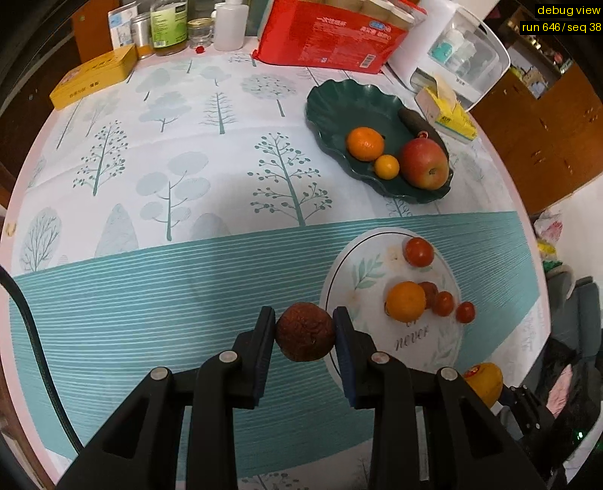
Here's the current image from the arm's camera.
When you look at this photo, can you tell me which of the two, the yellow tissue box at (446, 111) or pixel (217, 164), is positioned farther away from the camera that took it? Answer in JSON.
{"result": "yellow tissue box at (446, 111)"}
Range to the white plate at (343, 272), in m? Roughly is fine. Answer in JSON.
{"result_m": 0.22}
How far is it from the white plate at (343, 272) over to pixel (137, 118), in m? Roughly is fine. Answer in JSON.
{"result_m": 0.33}
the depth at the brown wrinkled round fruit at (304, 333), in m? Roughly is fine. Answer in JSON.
{"result_m": 0.11}
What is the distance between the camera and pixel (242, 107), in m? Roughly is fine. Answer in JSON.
{"result_m": 0.26}
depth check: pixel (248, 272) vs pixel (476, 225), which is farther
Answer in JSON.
{"result": "pixel (476, 225)"}
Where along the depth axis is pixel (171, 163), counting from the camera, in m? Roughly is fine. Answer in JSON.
{"result_m": 0.21}
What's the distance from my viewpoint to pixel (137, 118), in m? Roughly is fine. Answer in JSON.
{"result_m": 0.22}
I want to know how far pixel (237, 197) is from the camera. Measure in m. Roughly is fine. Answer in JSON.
{"result_m": 0.22}
